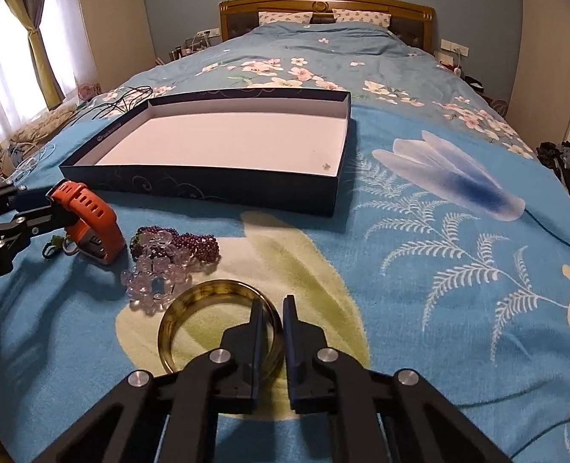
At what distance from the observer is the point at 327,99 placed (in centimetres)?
28.2

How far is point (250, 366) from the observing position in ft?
0.244

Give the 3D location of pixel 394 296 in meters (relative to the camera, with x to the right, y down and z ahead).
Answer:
(0.059, 0.034, 0.129)

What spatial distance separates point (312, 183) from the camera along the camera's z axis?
0.520ft

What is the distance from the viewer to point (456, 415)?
4.5 centimetres

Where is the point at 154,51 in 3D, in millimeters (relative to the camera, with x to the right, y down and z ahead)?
(-1422, -2059, 2162)

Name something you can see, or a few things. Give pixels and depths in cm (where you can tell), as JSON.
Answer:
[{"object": "amber bangle", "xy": [184, 318]}, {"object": "blue floral bedspread", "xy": [439, 210], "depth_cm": 17.5}]

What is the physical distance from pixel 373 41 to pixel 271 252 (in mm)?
1786

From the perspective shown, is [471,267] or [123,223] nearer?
[471,267]

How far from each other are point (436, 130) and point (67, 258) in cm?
40.8

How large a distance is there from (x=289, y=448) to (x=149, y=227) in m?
0.166

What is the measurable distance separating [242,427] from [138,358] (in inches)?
2.55

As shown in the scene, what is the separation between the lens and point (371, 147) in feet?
0.772

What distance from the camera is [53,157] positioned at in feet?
0.995

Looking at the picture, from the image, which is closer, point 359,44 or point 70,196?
point 70,196

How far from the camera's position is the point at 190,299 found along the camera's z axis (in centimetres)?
13.2

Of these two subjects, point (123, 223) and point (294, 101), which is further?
point (294, 101)

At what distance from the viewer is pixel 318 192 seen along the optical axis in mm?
162
